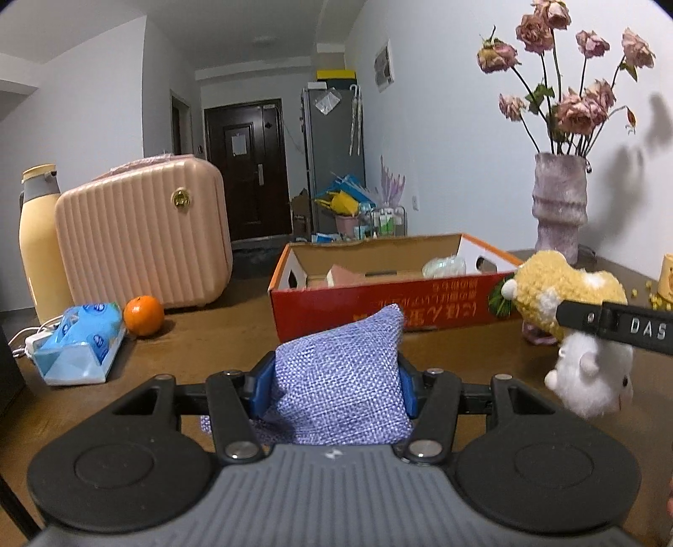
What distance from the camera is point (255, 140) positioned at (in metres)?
4.28

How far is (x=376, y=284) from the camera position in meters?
0.34

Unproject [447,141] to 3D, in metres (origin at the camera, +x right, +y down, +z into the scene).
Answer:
(0.559, -0.694, 1.390)

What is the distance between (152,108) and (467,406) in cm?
320.7

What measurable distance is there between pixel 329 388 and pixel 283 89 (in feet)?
16.25

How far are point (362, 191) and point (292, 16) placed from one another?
7.163 ft

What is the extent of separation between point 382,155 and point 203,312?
2.29 meters

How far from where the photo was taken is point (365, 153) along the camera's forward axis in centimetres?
285.5

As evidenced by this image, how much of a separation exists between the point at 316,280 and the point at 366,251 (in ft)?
0.34

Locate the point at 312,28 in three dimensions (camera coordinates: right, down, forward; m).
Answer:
(-0.257, -2.924, 2.774)

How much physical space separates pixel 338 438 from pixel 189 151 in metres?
4.29

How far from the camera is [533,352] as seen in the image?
297 millimetres

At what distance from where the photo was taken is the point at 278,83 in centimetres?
399.7

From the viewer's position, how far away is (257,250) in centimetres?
129.9

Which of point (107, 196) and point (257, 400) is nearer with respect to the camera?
point (257, 400)

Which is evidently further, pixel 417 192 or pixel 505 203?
pixel 417 192

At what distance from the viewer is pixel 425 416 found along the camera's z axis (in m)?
0.07

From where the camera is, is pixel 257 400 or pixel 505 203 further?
pixel 505 203

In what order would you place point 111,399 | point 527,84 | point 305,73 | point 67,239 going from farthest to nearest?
1. point 305,73
2. point 527,84
3. point 67,239
4. point 111,399

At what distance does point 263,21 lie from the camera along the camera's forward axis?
244.7cm

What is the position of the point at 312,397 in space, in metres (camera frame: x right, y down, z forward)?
(-0.009, 0.044, 0.114)

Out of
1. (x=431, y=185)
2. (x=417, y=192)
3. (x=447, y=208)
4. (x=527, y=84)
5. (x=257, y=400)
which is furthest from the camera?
(x=417, y=192)

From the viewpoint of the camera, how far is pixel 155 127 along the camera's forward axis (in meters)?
2.35
